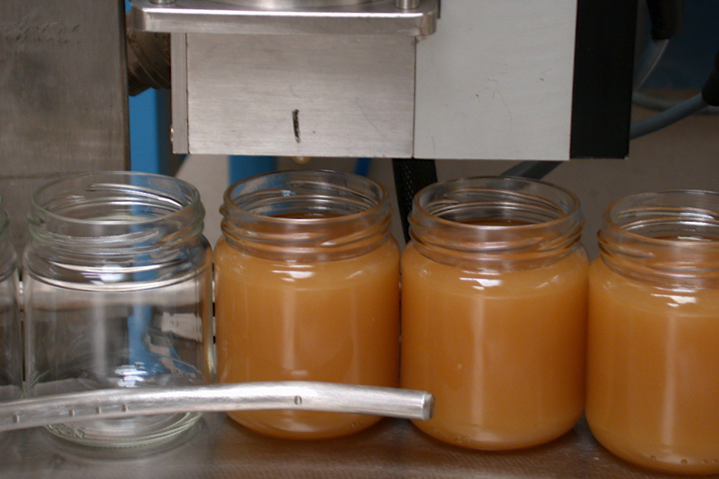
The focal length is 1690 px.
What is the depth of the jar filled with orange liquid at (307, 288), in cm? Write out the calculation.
Opposite edges: (307, 170), (307, 439)
True size: about 10.6 cm
Size in pixels = 439 - 170 = 269 px
Depth = focal length * true size / size in pixels = 1690 * 10.6 / 269 = 66.6 cm
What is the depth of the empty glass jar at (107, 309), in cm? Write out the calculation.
Opposite edges: (117, 170), (117, 447)
True size: about 11.2 cm
Size in pixels = 447 - 170 = 277 px
Depth = focal length * true size / size in pixels = 1690 * 11.2 / 277 = 68.3 cm
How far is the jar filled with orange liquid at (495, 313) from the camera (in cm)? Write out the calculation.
Opposite edges: (495, 176), (495, 450)
True size: about 10.7 cm
Size in pixels = 450 - 176 = 274 px
Depth = focal length * true size / size in pixels = 1690 * 10.7 / 274 = 66.0 cm
